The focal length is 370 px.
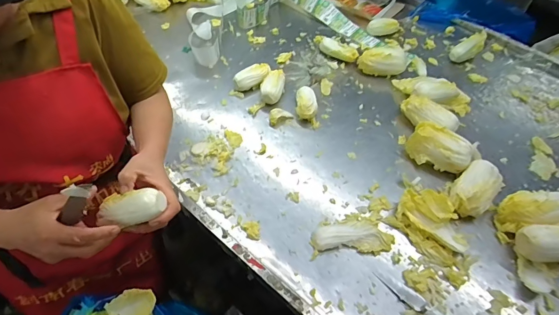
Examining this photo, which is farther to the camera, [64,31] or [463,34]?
[463,34]

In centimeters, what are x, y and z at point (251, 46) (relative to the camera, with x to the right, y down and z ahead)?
(-8.5, -33.5, 112.1)

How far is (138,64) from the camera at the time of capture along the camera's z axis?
671 mm

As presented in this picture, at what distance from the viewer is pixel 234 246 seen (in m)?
0.689

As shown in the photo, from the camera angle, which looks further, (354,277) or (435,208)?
(435,208)

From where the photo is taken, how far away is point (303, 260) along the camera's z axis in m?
0.717

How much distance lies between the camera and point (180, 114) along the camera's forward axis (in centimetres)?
92.5

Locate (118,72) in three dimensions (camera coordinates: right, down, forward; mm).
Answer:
(-281, -149, 646)

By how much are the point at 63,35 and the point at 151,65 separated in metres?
0.163

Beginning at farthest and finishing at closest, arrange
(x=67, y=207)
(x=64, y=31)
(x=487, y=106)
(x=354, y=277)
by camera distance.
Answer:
(x=487, y=106) → (x=354, y=277) → (x=64, y=31) → (x=67, y=207)

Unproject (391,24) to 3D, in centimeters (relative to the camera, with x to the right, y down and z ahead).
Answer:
(35.6, -42.0, 117.0)

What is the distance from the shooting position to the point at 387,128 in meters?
0.949

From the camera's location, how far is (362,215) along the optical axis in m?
0.781

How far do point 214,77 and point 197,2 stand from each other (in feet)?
1.227

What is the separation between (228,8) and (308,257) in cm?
91.3

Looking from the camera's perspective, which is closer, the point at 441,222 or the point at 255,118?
the point at 441,222

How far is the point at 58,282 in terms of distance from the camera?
0.792 metres

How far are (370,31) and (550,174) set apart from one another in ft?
2.096

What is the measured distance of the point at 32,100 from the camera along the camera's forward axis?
539mm

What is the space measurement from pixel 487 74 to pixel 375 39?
1.141 ft

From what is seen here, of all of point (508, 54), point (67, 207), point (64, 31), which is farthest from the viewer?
point (508, 54)

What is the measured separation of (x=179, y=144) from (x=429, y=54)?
0.806m

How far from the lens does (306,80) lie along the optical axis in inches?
40.38
